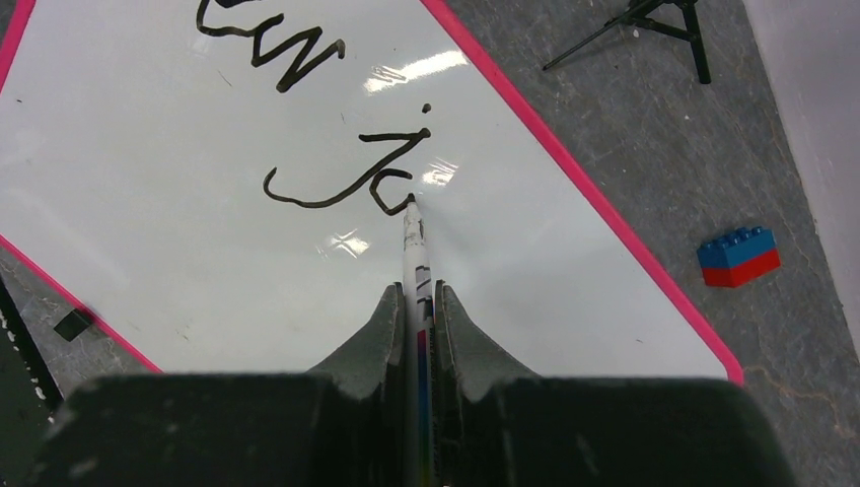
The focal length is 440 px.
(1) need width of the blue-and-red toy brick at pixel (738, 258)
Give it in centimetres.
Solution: 4.8 cm
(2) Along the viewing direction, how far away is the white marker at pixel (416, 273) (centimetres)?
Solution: 14.3 cm
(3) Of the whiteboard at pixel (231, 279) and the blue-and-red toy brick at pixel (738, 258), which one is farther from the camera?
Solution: the blue-and-red toy brick
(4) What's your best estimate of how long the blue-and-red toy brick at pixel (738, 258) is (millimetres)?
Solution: 72 mm
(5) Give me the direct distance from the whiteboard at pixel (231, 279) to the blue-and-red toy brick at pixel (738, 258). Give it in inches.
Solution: 17.4 in
